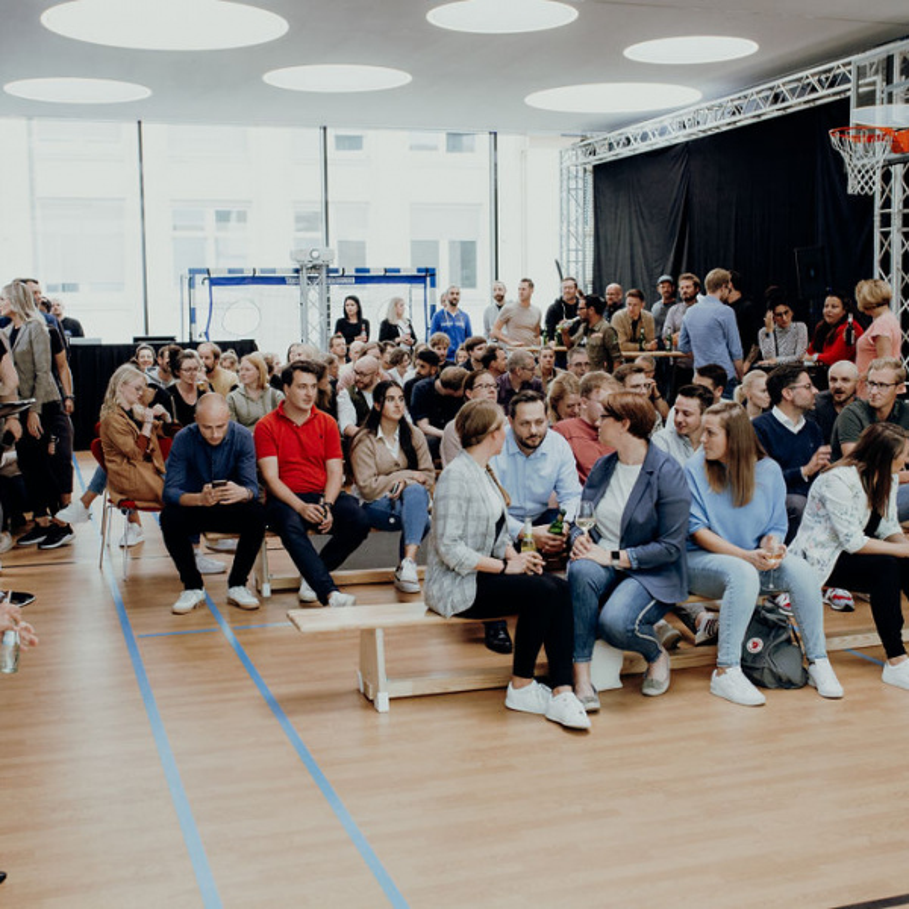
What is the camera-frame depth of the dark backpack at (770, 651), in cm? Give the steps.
Edge pixels: (770, 602), (770, 689)
Physical size across the line of sight ≈ 35.1 cm
Apparent size = 689 − 602 = 87 px
Focal length ≈ 1150 px
Depth = focal length × physical size / apparent size = 1150 × 35.1 / 87 = 464.0 cm
